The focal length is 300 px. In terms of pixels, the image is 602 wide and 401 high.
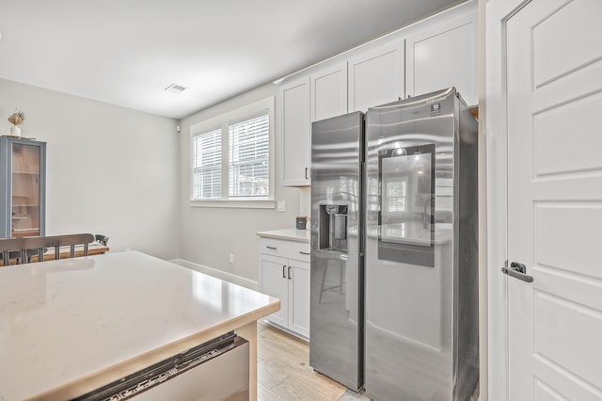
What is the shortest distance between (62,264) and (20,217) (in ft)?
9.94

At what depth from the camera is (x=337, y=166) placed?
210 centimetres

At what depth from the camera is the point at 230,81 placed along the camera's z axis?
379 centimetres

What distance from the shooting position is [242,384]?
0.82m

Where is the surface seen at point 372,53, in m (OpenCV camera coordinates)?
(0.56, -1.15, 2.38)

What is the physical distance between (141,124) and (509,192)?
5.09m

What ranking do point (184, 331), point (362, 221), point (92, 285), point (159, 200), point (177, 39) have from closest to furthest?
point (184, 331), point (92, 285), point (362, 221), point (177, 39), point (159, 200)

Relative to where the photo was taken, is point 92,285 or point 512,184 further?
point 512,184

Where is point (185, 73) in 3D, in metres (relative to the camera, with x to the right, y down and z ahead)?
(-1.34, -1.48, 3.55)

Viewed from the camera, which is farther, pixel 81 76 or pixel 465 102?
pixel 81 76

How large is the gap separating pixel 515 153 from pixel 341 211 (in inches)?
41.7

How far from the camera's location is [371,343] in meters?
1.87

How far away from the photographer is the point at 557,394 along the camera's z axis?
1248 mm

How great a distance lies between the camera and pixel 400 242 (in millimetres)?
1751

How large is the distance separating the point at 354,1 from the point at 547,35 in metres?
1.41

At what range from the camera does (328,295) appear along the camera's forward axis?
6.98 feet

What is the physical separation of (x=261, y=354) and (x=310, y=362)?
452 mm

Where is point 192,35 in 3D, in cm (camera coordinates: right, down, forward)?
(-98, -149, 276)

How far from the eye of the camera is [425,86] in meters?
2.10

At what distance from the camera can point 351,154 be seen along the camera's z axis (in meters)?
2.02

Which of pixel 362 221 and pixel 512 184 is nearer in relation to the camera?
pixel 512 184

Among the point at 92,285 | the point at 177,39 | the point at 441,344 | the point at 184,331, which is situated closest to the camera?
the point at 184,331

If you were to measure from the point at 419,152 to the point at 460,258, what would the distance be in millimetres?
610
